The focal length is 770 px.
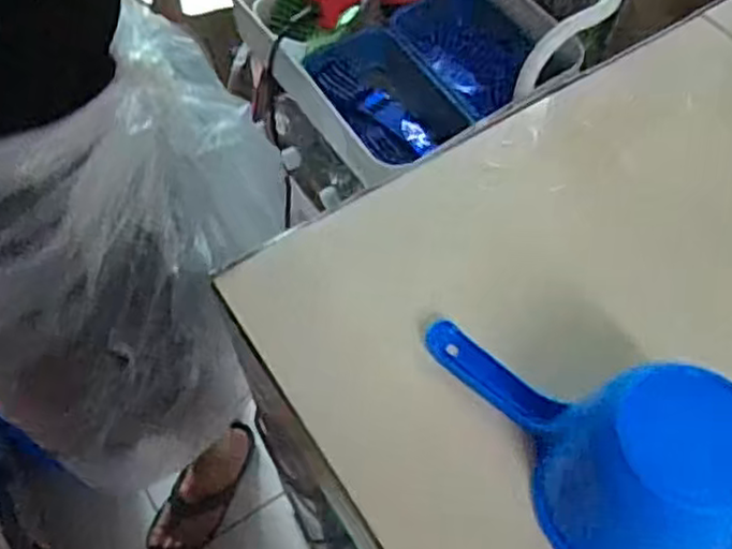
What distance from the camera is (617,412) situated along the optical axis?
1.544ft

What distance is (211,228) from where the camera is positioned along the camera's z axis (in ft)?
2.315

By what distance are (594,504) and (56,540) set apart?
102.4cm

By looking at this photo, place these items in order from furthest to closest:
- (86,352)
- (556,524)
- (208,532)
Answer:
(208,532) → (86,352) → (556,524)

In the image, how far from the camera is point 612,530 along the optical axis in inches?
19.77

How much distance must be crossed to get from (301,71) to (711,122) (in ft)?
1.492

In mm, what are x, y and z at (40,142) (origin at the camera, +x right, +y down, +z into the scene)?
(-210, -85, 497)

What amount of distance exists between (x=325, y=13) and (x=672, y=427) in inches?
26.89

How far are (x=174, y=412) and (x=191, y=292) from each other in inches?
8.06

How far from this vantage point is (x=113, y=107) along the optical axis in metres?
0.528

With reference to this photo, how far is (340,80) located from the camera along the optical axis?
97.6 centimetres

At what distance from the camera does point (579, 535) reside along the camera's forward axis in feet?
1.734

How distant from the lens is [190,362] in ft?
2.589

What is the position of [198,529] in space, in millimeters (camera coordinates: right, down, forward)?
(-289, 439, 1327)

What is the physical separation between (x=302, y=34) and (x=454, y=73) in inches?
7.90

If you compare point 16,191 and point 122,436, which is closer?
point 16,191

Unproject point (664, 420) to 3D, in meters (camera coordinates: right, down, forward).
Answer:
(0.181, 0.089, 0.466)

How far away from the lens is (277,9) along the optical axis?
102.9 cm

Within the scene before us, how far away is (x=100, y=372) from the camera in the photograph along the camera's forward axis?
68.2cm

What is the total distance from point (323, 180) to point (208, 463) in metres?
0.562

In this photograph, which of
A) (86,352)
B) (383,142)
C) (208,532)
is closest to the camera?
(86,352)

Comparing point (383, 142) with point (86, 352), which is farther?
point (383, 142)

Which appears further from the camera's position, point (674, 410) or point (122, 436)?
point (122, 436)
